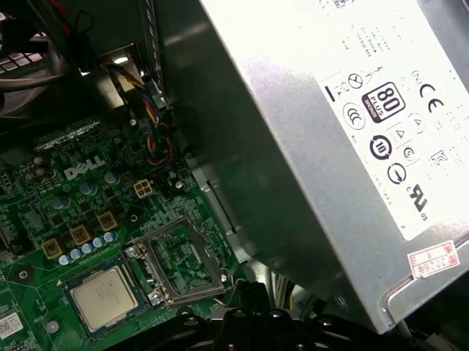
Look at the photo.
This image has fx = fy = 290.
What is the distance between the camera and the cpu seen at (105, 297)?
18.4 cm
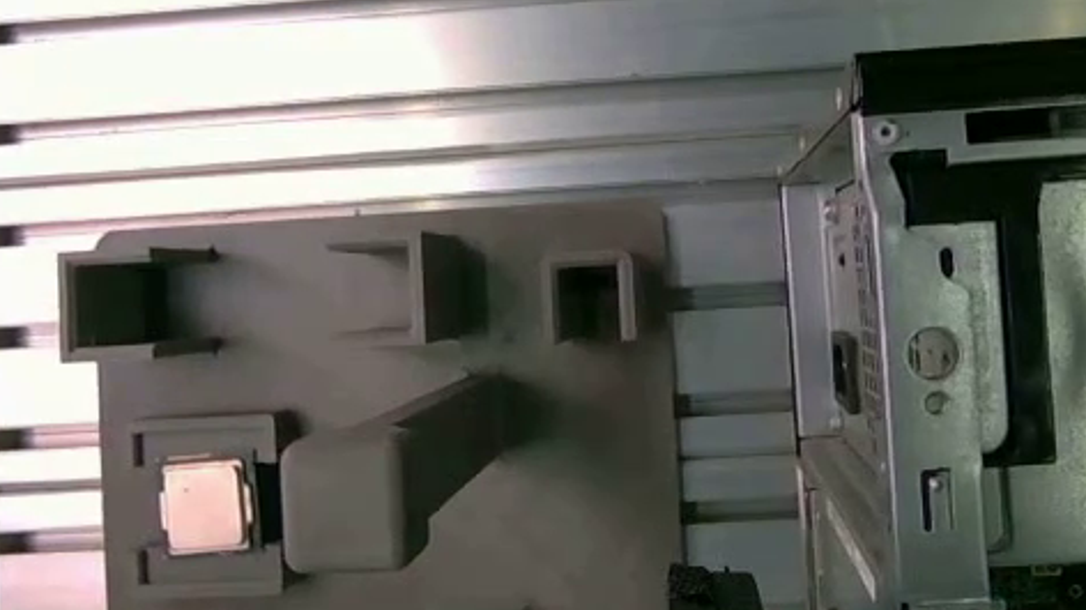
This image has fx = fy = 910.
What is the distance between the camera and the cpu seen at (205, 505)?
32.7 cm
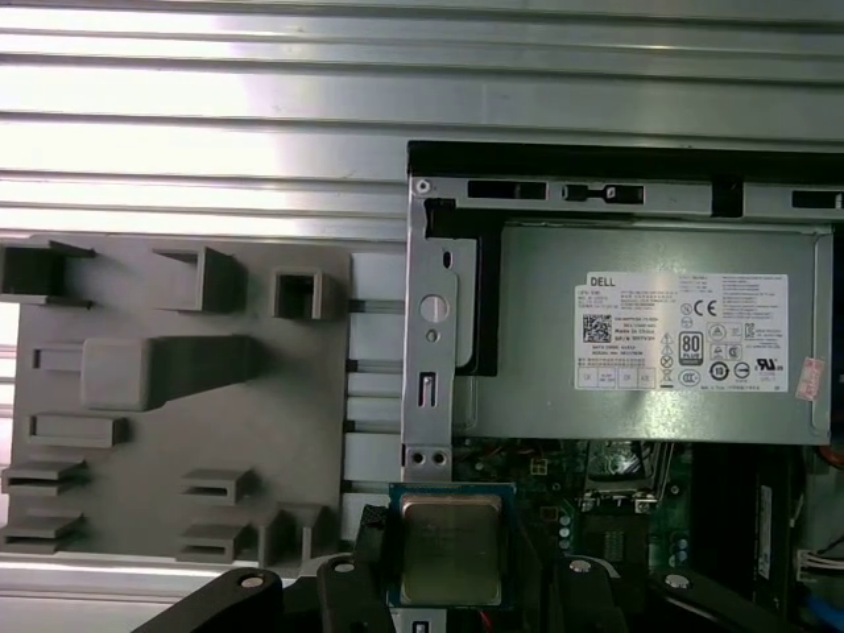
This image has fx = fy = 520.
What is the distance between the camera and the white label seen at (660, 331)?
18.7 cm
